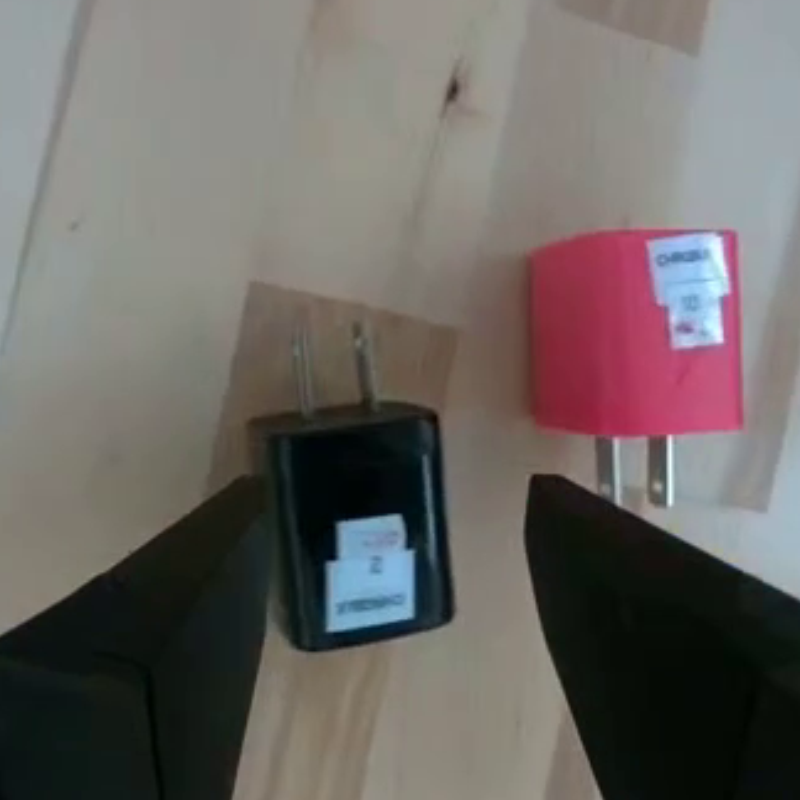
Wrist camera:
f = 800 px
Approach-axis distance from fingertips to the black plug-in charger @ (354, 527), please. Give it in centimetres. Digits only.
2.2
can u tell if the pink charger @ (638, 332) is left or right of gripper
right
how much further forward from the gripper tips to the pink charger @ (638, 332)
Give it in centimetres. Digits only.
4.5
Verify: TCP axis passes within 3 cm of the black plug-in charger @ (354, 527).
yep
